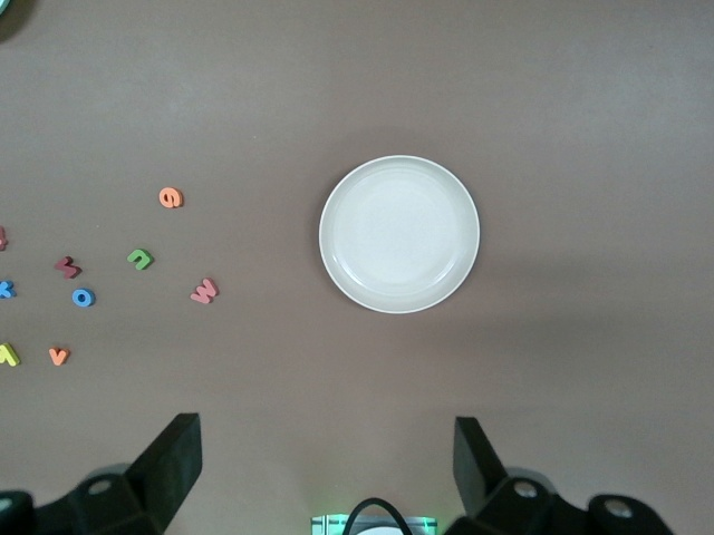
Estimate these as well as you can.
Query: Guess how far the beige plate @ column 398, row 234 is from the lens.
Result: 555 mm.
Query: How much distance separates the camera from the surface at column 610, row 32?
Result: 500 mm.
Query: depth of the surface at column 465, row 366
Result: 601 mm.
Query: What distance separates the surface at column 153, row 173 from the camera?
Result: 542 mm.
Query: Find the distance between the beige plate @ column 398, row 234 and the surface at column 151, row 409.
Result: 437 mm.
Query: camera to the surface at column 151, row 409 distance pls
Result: 623 mm.
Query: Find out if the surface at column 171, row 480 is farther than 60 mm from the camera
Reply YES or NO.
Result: YES.
